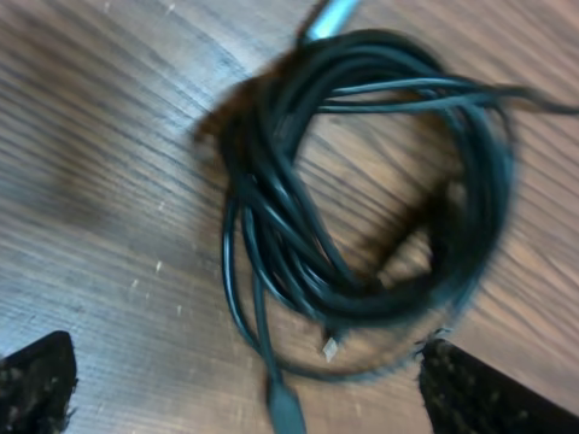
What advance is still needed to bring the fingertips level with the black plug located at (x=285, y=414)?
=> 46 millimeters
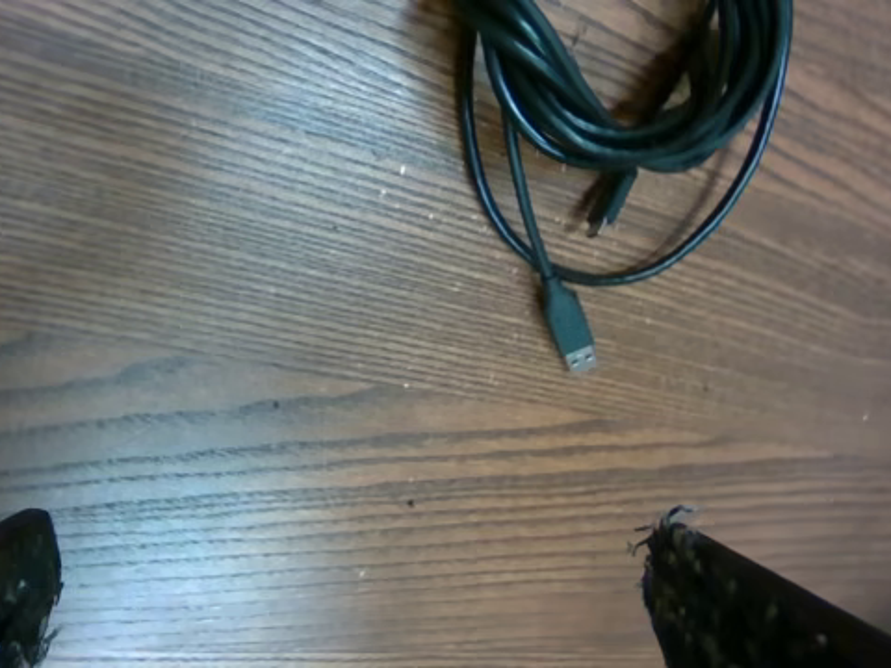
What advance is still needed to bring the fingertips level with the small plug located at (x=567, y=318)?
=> 144 millimeters
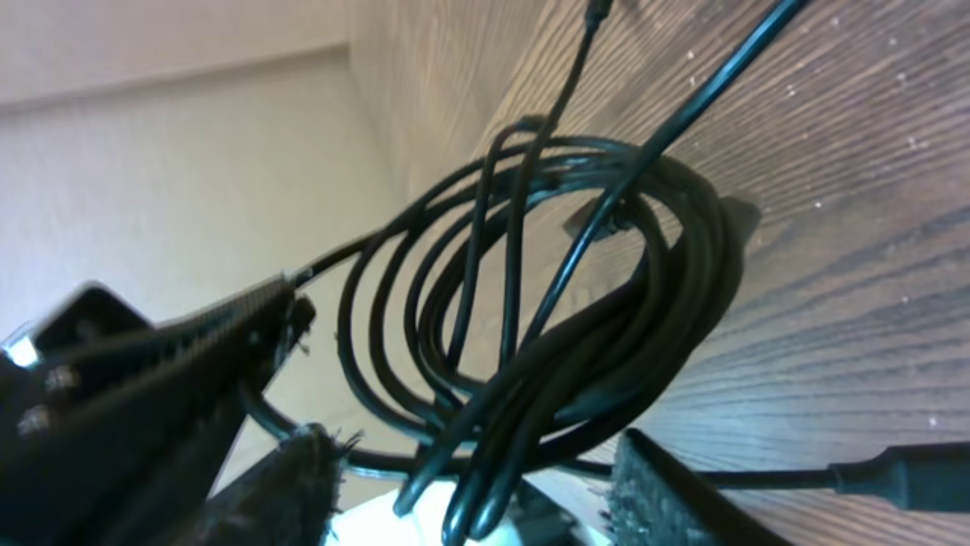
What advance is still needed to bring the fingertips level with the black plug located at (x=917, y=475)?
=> 61 millimeters
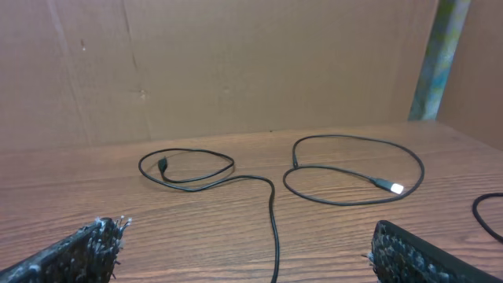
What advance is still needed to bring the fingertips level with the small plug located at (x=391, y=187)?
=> 269 millimeters
